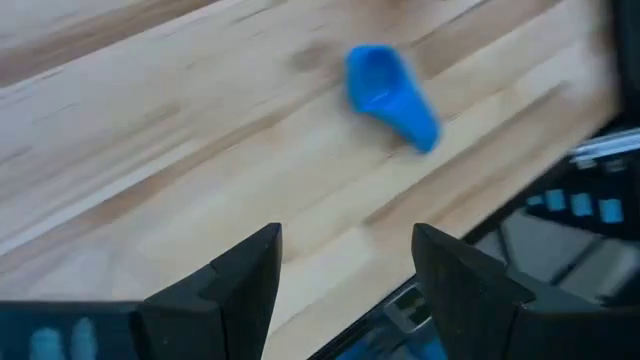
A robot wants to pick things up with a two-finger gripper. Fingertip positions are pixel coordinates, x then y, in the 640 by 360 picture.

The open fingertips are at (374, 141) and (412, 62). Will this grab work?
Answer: Yes

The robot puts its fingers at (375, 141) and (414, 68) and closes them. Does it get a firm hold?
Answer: Yes

